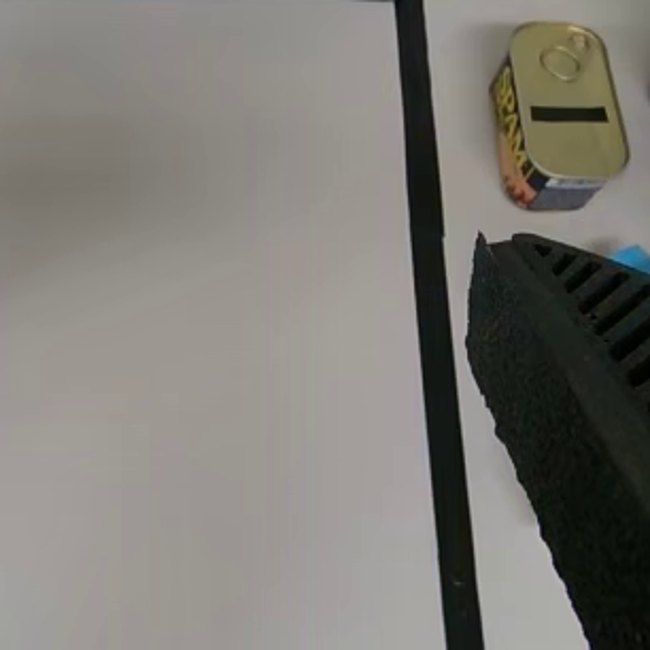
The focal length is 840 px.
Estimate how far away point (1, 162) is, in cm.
49.0
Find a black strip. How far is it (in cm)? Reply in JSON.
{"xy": [417, 90], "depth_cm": 51.6}
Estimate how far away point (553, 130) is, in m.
0.45
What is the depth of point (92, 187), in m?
0.48
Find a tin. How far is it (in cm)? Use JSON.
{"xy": [563, 134], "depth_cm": 45.1}
